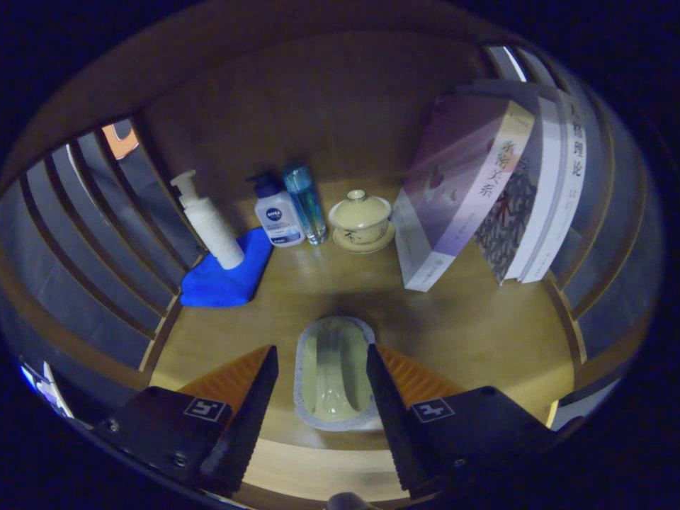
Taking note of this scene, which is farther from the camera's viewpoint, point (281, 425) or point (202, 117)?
point (202, 117)

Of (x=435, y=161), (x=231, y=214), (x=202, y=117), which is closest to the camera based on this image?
(x=435, y=161)

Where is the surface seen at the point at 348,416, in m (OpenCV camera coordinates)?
(0.009, 0.132, 0.122)

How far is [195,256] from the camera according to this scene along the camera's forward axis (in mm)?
365

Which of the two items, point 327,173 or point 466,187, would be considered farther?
point 327,173

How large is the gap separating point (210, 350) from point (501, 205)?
0.39 meters

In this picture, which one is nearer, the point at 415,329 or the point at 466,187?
the point at 466,187

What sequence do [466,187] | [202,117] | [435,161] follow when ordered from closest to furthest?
[466,187]
[435,161]
[202,117]

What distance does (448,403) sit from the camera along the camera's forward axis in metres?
0.06

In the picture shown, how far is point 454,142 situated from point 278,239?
0.29 m

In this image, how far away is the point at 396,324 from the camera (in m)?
0.22

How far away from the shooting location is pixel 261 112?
0.758ft

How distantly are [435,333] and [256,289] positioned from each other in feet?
0.77

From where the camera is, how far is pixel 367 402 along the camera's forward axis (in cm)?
13.1

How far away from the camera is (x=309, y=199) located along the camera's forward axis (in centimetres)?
29.9

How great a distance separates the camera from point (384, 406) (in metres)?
0.09

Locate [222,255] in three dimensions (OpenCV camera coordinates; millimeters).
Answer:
(-179, 0, 317)

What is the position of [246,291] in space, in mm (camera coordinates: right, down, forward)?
(-124, 56, 282)

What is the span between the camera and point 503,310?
0.619ft

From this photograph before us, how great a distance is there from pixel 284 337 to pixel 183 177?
26.5cm

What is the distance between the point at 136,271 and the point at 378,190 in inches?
15.21

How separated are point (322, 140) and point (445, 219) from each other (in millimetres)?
200

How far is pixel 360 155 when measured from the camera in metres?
0.28
